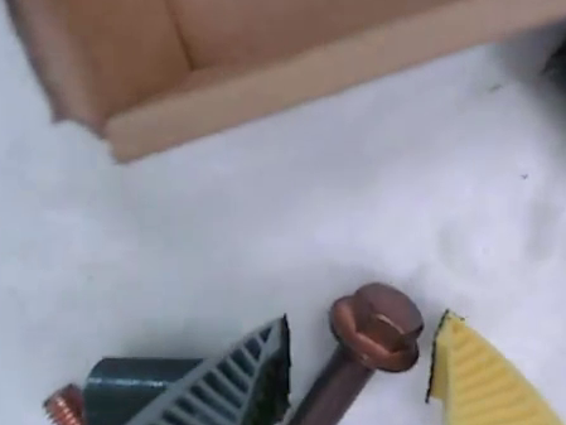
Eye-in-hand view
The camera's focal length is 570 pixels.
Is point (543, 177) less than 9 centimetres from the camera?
no
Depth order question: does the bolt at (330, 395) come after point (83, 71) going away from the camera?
yes
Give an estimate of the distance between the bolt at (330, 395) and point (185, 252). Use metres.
Around 0.053 metres, point to point.
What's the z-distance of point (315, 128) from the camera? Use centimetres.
It's about 13.8 centimetres away.
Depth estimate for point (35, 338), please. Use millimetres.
I'd estimate 167 millimetres.
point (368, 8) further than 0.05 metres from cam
yes
